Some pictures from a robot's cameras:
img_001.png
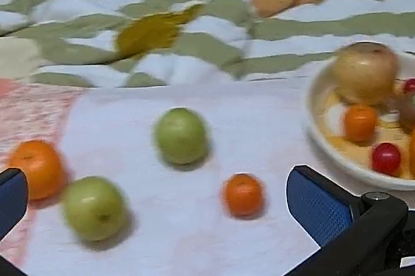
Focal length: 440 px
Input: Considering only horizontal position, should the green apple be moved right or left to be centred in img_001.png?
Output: Right.
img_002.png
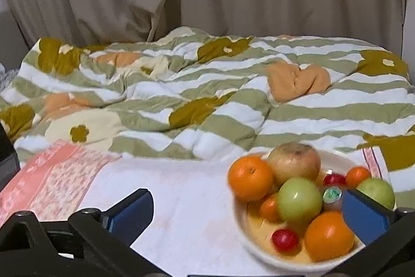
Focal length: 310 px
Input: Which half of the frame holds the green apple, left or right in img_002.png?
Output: Right.
